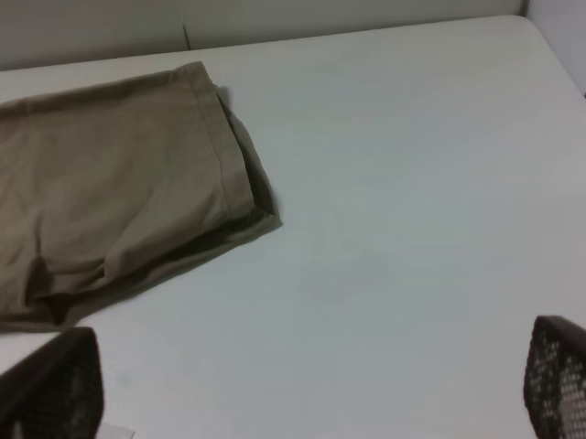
Q1. depth from camera for pixel (x=83, y=191)
Give it in centimeters.
A1. 57.3 cm.

Q2. I'd like the distance from the camera to pixel (x=450, y=165). Give it in centimeters.
A2. 58.0 cm.

Q3. is pixel (x=60, y=172) more distant from the lens than pixel (x=521, y=49)
A3. No.

